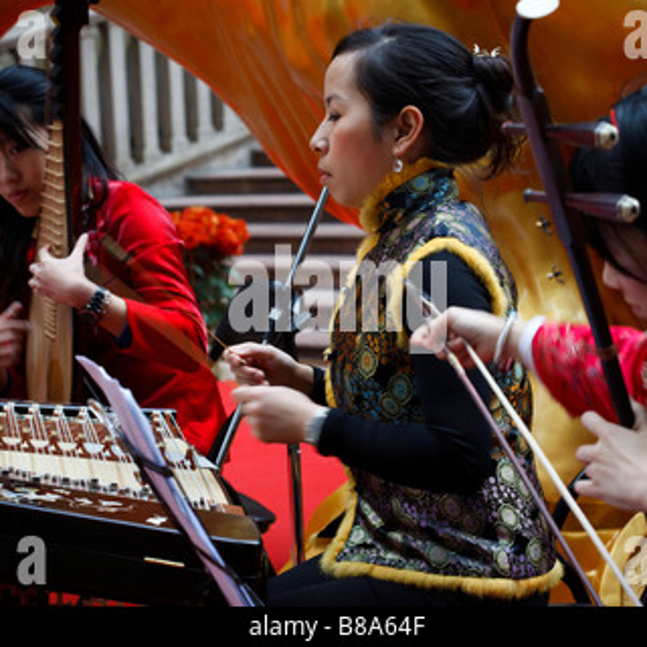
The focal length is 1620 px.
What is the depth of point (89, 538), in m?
1.81
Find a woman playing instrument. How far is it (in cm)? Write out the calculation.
Position in the image: (375, 377)
Edge pixels: (403, 25), (411, 603)
Span in pixels = sqrt((411 - 403)^2 + (603 - 25)^2) = 578 px
True span: about 70.0 cm
Depth = focal length * true span / span in pixels = 1620 * 70.0 / 578 = 196.2 cm
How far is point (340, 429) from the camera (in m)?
1.88
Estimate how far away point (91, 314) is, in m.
2.38
